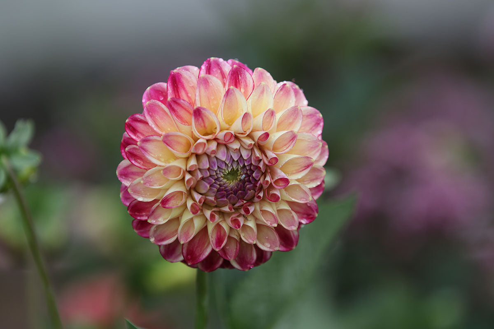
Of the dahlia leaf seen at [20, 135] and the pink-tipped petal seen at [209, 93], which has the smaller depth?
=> pink-tipped petal
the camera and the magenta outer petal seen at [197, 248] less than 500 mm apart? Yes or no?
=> yes
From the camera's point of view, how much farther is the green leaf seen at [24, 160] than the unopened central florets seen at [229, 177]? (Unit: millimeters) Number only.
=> 54
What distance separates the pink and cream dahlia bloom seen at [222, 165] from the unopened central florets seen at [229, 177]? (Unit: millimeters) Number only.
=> 7
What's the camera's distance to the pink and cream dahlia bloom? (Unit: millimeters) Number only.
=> 319
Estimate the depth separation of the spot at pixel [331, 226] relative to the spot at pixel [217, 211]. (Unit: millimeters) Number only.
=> 63
